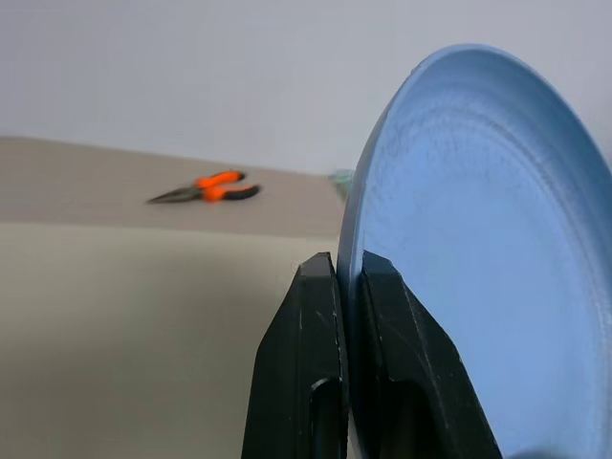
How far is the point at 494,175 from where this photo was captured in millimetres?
168

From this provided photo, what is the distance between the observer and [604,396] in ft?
0.572

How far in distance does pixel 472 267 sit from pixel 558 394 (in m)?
0.076

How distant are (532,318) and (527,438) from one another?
4.9 cm

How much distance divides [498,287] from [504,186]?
0.157 ft

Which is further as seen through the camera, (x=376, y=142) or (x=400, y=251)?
(x=400, y=251)

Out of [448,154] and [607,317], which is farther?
[607,317]

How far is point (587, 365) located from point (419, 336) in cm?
16.7

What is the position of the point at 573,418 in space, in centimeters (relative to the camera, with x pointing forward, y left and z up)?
(16.4, -11.8, -8.2)

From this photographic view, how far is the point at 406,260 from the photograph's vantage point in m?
0.126

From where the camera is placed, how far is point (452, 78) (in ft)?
0.468

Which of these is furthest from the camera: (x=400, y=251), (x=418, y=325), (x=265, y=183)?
(x=265, y=183)

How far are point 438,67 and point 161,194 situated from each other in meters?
0.409

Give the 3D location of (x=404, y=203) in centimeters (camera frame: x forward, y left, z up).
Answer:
(13.0, -3.4, 1.0)

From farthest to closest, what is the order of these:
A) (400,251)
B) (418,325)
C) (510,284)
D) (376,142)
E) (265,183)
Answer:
(265,183)
(510,284)
(400,251)
(376,142)
(418,325)

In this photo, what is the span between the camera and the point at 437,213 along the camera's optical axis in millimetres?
141

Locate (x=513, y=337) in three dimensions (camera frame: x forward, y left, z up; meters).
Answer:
(0.156, -0.087, -0.044)

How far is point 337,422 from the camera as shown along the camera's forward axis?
0.062 metres

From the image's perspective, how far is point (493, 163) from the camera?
168mm

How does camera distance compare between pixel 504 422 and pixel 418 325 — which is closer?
pixel 418 325

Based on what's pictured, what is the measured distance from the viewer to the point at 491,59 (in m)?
0.145

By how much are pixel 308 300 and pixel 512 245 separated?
134 mm

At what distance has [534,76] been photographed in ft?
0.520
